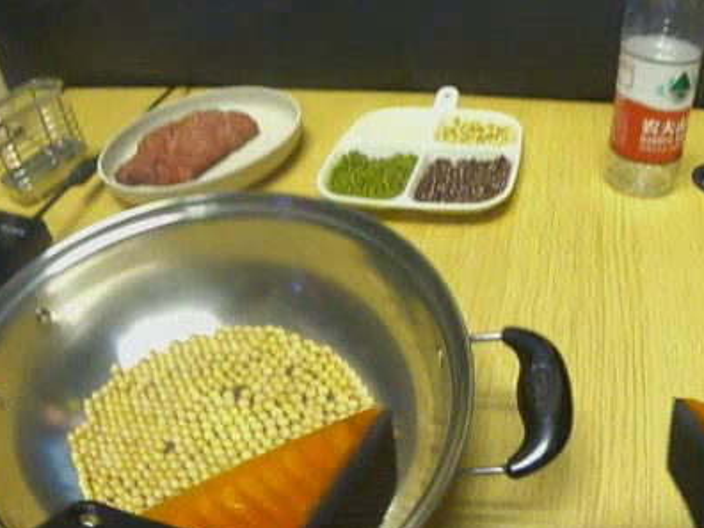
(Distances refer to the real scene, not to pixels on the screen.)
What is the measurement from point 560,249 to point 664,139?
0.397ft

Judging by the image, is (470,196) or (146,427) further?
(470,196)

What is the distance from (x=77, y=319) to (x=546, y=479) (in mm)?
292

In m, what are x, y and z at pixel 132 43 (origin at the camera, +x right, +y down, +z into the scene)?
(-0.327, -0.320, 0.702)

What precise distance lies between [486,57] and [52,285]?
0.47 m

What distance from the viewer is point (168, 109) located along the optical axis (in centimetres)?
58.8

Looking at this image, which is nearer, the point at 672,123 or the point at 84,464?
the point at 84,464

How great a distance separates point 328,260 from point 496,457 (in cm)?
15.2

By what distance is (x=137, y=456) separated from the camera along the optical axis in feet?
0.93

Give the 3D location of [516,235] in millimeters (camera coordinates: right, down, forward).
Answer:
(114, -22, 386)

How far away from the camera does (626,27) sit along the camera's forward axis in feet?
1.08

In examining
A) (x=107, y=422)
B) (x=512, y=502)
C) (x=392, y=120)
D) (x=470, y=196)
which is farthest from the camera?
(x=392, y=120)

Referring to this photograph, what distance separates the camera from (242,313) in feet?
1.18

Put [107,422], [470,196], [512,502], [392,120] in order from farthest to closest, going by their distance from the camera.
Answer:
[392,120], [470,196], [107,422], [512,502]

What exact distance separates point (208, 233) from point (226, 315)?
5.9 centimetres

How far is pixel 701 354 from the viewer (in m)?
0.27

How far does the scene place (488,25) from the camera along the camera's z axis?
511 millimetres

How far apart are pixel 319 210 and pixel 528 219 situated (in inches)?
6.33

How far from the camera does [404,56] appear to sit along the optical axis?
1.876 feet

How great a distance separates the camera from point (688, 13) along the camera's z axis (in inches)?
11.45

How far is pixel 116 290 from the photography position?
0.36m

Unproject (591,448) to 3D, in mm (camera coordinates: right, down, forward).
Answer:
(108, 106, 247)

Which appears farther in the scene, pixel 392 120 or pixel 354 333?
pixel 392 120
